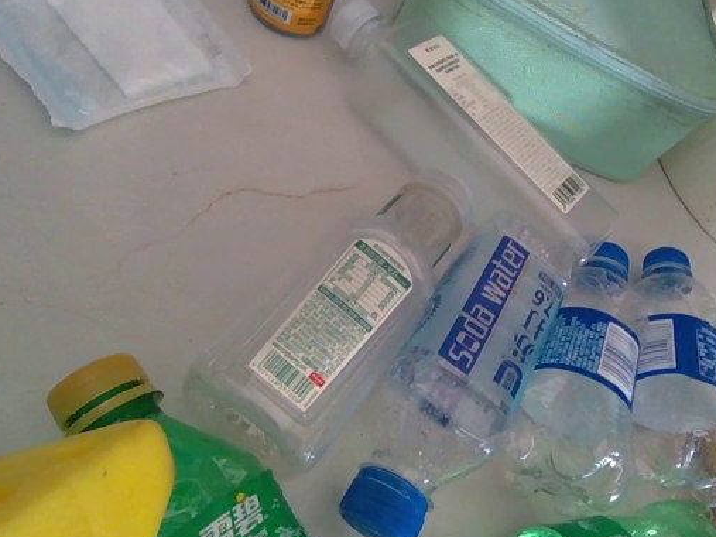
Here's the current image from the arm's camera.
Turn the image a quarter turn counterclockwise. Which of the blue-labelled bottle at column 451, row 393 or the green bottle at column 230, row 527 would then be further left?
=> The blue-labelled bottle
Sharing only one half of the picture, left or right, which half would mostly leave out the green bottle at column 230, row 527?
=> Right
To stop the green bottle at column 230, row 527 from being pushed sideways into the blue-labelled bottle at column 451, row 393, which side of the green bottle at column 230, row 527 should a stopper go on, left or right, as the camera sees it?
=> Right
